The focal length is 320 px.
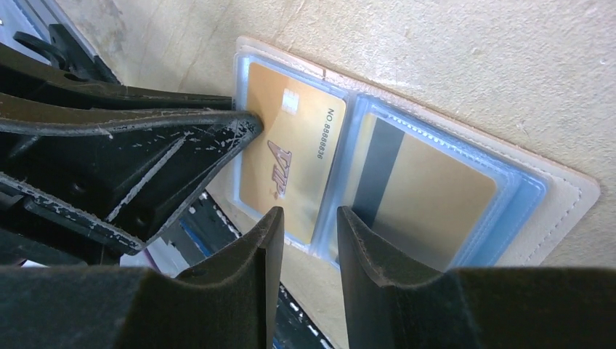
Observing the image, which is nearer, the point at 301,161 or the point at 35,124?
the point at 35,124

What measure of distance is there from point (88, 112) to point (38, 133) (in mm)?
20

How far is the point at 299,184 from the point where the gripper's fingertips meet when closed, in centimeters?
2.4

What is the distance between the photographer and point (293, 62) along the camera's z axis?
0.144 m

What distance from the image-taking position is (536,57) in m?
0.089

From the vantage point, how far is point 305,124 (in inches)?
5.95

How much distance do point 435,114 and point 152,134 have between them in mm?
117

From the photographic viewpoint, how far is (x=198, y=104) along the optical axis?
0.513 feet

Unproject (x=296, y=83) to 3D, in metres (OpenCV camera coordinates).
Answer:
(-0.008, -0.045, 0.146)

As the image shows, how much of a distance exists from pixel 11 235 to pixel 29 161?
3.0 cm

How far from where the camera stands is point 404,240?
14.1cm

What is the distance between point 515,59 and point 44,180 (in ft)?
0.558

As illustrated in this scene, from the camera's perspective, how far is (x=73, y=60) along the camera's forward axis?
294 mm

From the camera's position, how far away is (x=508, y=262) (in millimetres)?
116

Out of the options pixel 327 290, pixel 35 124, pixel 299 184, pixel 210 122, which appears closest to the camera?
pixel 35 124

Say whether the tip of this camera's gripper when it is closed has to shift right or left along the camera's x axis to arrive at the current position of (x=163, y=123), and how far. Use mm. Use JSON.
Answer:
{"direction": "left", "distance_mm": 63}

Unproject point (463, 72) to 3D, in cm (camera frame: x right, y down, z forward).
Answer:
(4.9, -3.5, 10.2)

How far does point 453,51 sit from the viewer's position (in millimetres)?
102

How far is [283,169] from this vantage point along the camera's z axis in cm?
17.3

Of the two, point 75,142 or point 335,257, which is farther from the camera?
point 335,257

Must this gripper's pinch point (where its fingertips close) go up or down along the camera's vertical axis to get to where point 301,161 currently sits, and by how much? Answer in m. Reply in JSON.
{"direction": "up", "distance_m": 0.024}

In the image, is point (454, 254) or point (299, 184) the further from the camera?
point (299, 184)

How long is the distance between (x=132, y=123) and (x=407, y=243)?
12.7 cm

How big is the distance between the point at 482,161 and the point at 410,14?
0.056 meters

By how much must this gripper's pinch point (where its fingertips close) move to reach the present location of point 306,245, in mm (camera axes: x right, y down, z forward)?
(-3, 24, 39)

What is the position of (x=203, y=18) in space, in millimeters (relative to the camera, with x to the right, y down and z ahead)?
(-61, -89, 173)

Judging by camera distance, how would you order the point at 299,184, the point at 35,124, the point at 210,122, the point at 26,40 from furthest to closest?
the point at 26,40 > the point at 299,184 > the point at 210,122 > the point at 35,124
